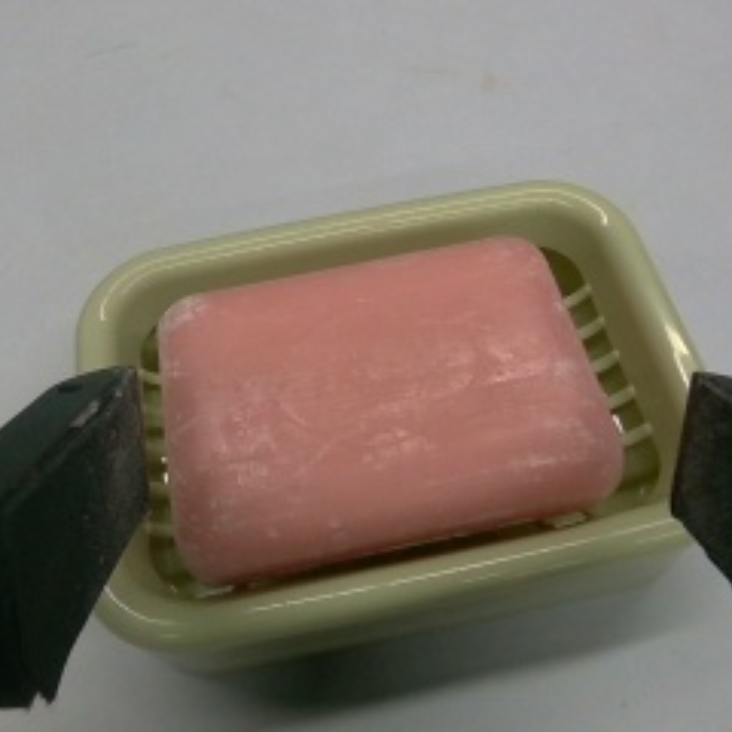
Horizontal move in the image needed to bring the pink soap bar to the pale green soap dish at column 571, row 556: right.
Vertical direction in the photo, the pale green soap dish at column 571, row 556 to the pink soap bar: up.
